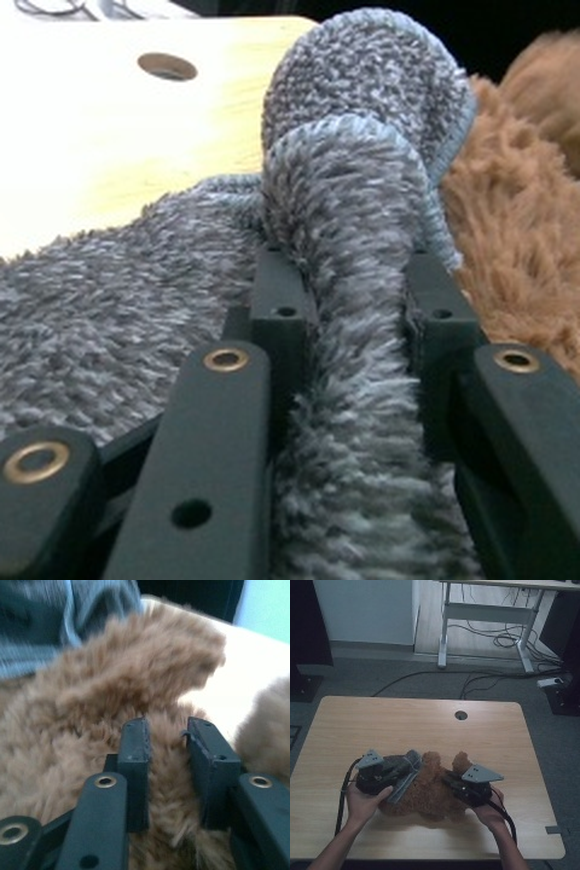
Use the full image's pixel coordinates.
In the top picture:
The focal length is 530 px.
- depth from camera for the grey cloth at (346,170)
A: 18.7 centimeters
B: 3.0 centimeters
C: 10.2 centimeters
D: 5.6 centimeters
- C: 10.2 centimeters
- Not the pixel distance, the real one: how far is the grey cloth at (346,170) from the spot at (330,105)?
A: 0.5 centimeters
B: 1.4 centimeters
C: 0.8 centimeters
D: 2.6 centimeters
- D: 2.6 centimeters
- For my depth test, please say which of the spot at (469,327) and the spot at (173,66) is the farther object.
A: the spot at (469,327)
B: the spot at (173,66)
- B: the spot at (173,66)
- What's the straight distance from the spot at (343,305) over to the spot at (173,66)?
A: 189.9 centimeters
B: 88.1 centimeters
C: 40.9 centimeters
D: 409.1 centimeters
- C: 40.9 centimeters
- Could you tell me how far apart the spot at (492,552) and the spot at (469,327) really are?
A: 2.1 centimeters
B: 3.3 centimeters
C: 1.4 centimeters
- B: 3.3 centimeters
